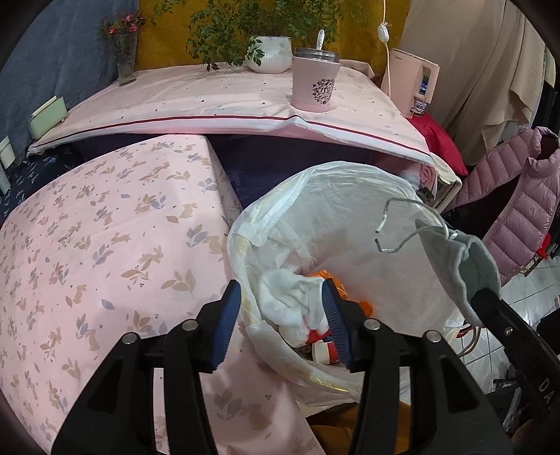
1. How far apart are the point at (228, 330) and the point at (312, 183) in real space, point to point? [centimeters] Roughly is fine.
My estimate is 20 centimeters.
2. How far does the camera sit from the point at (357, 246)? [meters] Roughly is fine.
Maybe 0.34 meters.
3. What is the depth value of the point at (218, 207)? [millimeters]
The depth is 237 millimeters.
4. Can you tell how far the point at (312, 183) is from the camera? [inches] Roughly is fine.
About 10 inches from the camera.
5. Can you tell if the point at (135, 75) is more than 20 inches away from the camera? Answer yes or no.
Yes.
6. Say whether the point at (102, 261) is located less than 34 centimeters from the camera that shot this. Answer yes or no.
Yes.
